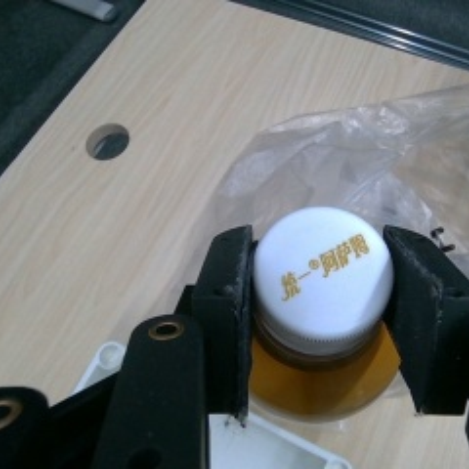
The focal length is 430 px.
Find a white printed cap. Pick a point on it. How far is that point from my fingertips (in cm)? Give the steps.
Where the fingertips would meet: at (317, 262), depth ≈ 11.4 cm
White printed cap: at (323, 270), depth ≈ 9.2 cm
Ahead = object depth - fingertip depth = 9.2 - 11.4 = -2.2 cm
Right of the fingertips ≈ -0.1 cm
Down from the fingertips ≈ 0.0 cm
Straight-line distance = √(ahead² + right² + down²) = √((-2.2)² + (-0.1)² + 0.0²) = 2.2 cm
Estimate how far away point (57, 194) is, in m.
0.448
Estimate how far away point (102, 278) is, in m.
0.408
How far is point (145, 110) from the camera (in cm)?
48.7
